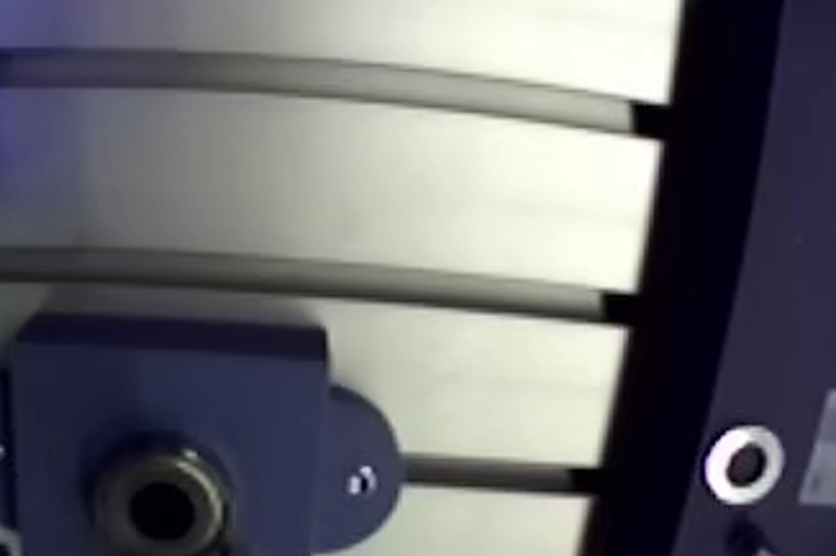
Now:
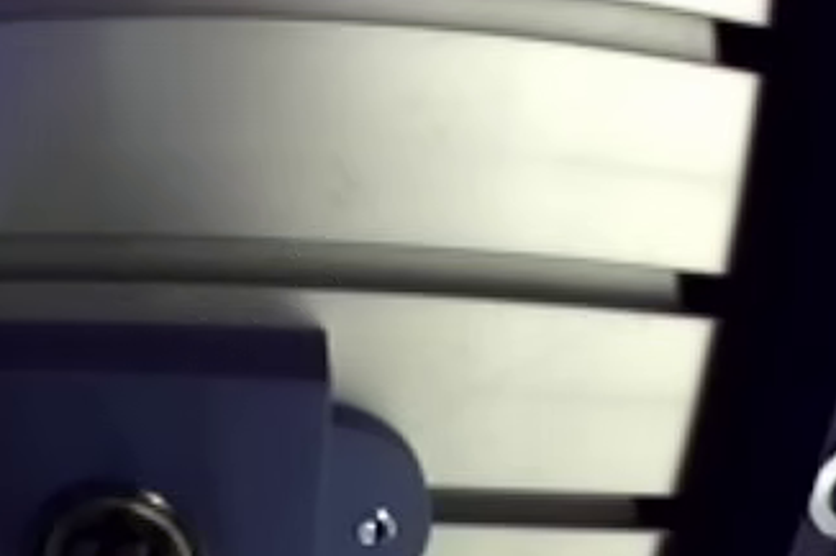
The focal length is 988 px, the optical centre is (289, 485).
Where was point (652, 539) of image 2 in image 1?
[585, 503]
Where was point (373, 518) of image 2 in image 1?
[358, 474]
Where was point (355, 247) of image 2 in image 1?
[353, 267]
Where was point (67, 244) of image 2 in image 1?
[136, 257]
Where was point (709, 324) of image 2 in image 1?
[624, 330]
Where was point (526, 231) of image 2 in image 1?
[482, 258]
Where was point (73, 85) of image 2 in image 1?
[149, 137]
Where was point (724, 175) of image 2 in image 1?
[634, 217]
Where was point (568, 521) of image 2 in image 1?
[514, 486]
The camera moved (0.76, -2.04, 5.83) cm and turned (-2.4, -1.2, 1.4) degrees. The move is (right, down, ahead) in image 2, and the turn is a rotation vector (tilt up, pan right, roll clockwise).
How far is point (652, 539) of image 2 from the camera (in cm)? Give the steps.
Match in image 1: (585, 503)
Lens distortion: too large to triangulate
Estimated depth ≈ 20.6 cm
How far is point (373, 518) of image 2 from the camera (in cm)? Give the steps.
Match in image 1: (358, 474)
Lens distortion: small
With the camera's turn undone = (358, 474) rotated by (2.4, 1.2, -1.4) degrees = (378, 431)
Disparity in y = 431 - 518 = -87 px
Pixels from centre = 431 - 485 = -54 px
Depth = (focal length * move down - pixels from centre * move ahead) / disparity = (988 * (-2.04) - (-54) * 5.83) / (-87) = (-2015.52 - (-314.82)) / (-87) = -1700.7 / (-87) = 19.5 cm
